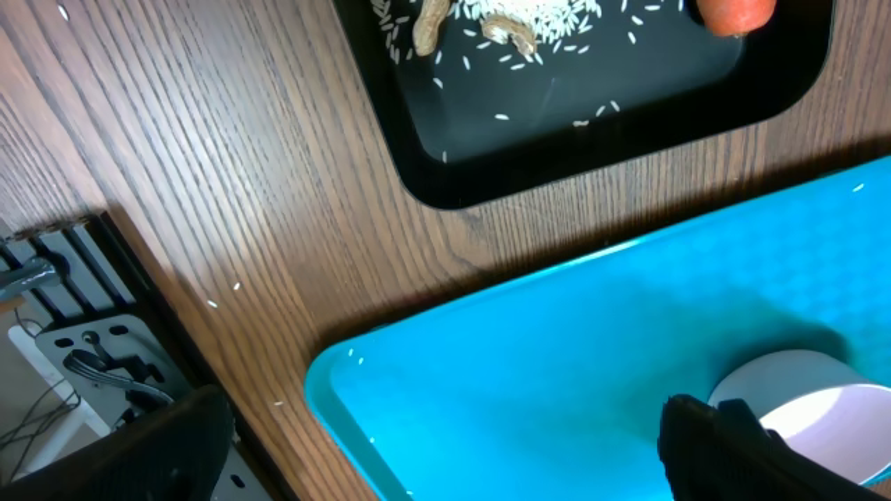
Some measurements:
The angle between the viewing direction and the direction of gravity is 29 deg.
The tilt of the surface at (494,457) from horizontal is 0 deg.
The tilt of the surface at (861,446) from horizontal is 35 deg.
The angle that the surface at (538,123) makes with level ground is 2 deg.
